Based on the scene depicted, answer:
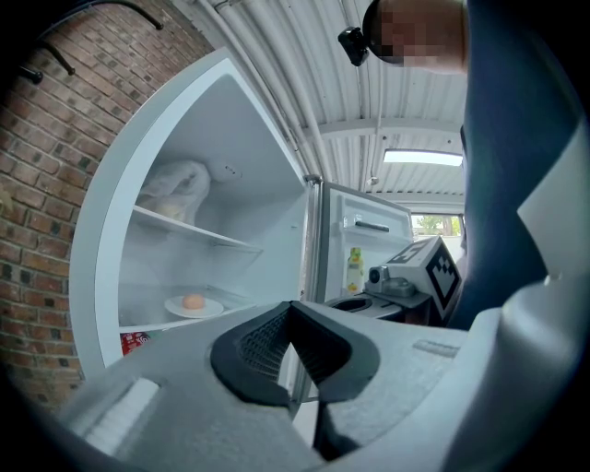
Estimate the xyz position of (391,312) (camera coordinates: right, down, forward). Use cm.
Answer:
(8.8, 7.1, 10.3)

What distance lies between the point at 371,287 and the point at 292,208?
39.4 centimetres

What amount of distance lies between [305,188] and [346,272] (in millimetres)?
320

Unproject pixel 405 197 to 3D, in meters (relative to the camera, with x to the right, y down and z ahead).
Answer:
(2.578, -0.864, 2.704)

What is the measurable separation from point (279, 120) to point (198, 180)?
1.296 meters

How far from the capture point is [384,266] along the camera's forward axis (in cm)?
15.4

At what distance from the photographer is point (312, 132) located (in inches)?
51.32

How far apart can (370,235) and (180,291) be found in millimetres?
749

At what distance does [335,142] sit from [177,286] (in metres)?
2.356

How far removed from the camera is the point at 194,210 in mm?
365

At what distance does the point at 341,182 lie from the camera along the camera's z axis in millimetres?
2776

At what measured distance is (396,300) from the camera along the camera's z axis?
0.378 feet

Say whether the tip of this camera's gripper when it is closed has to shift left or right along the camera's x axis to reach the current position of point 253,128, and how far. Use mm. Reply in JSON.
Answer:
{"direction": "left", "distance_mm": 99}

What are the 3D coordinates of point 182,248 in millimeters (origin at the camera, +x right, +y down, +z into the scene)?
(-451, 56, 466)

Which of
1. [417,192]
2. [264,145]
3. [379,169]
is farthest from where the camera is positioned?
[417,192]

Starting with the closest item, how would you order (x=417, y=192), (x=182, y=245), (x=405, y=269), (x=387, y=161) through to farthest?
(x=405, y=269) → (x=182, y=245) → (x=387, y=161) → (x=417, y=192)

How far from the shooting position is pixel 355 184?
2803 mm

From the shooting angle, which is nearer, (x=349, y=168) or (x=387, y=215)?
(x=387, y=215)

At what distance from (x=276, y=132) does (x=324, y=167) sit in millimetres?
1837

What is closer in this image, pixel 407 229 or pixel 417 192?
pixel 407 229

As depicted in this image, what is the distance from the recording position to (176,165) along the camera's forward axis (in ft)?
0.941

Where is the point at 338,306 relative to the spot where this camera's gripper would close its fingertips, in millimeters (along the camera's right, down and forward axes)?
(44, 33, 41)

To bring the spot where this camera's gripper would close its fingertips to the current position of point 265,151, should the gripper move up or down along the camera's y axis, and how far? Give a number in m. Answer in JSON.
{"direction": "up", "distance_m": 0.266}

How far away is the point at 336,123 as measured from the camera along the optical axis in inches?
56.24

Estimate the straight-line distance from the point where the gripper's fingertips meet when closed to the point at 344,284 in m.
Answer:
0.321

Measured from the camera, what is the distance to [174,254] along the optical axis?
1.426 feet

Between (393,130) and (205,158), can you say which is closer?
(205,158)
